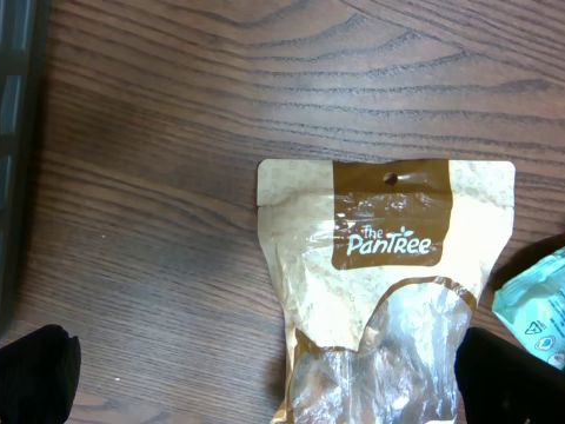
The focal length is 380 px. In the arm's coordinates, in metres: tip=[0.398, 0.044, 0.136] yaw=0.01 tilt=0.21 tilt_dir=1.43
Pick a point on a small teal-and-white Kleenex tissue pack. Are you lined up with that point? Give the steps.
Small teal-and-white Kleenex tissue pack: at (563, 304)
Spot straight below the gripper: (246, 210)
Offset right in the image ≈ 0.191 m
Offset up in the image ≈ -0.053 m
Image right, in the arm's axes = (cos(yaw), sin(yaw)) = (cos(0.01), sin(0.01)) = (1.000, 0.010)
Image up, in the arm's axes = (-sin(yaw), cos(yaw)) = (-0.010, 1.000)
Move = offset right * image right + offset up * image up = 0.191 * (1.000, 0.010) + (-0.053) * (-0.010, 1.000) = (0.192, -0.051) m
Goal = tip + move = (0.398, 0.044) + (0.192, -0.051) = (0.590, -0.007) m
Length of the move = sqrt(0.192^2 + (-0.051)^2) = 0.199 m
Lined up (within 0.02 m)? 0.199 >= 0.02, so no
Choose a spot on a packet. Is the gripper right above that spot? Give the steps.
Packet: at (385, 234)
Spot straight below the gripper: (246, 210)
Offset right in the image ≈ 0.079 m
Offset up in the image ≈ -0.010 m
Image right, in the arm's axes = (cos(yaw), sin(yaw)) = (cos(0.01), sin(0.01)) = (1.000, 0.010)
Image up, in the arm's axes = (-sin(yaw), cos(yaw)) = (-0.010, 1.000)
Move = offset right * image right + offset up * image up = 0.079 * (1.000, 0.010) + (-0.010) * (-0.010, 1.000) = (0.079, -0.009) m
Goal = tip + move = (0.398, 0.044) + (0.079, -0.009) = (0.477, 0.035) m
Length of the move = sqrt(0.079^2 + (-0.009)^2) = 0.080 m
Lined up (within 0.02 m)? 0.080 >= 0.02, so no
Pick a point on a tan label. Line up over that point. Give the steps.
Tan label: at (392, 196)
Spot straight below the gripper: (246, 210)
Offset right in the image ≈ 0.082 m
Offset up in the image ≈ 0.012 m
Image right, in the arm's axes = (cos(yaw), sin(yaw)) = (cos(0.01), sin(0.01)) = (1.000, 0.010)
Image up, in the arm's axes = (-sin(yaw), cos(yaw)) = (-0.010, 1.000)
Move = offset right * image right + offset up * image up = 0.082 * (1.000, 0.010) + 0.012 * (-0.010, 1.000) = (0.082, 0.013) m
Goal = tip + move = (0.398, 0.044) + (0.082, 0.013) = (0.480, 0.057) m
Length of the move = sqrt(0.082^2 + 0.013^2) = 0.083 m
Lined up to begin with (within 0.02 m)? 0.083 >= 0.02, so no
